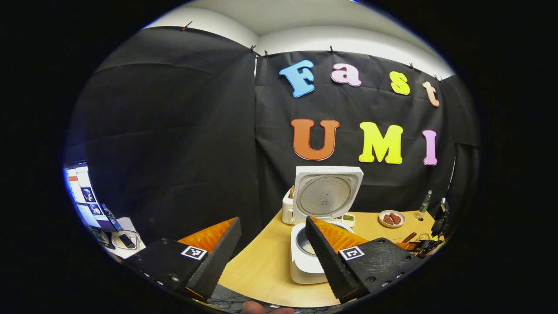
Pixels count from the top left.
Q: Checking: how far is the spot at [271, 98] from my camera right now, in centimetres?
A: about 89.2 centimetres
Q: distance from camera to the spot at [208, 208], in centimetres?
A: about 64.6 centimetres
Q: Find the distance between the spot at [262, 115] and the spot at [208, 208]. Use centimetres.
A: about 74.5 centimetres
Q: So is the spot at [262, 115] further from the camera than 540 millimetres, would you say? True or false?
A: true
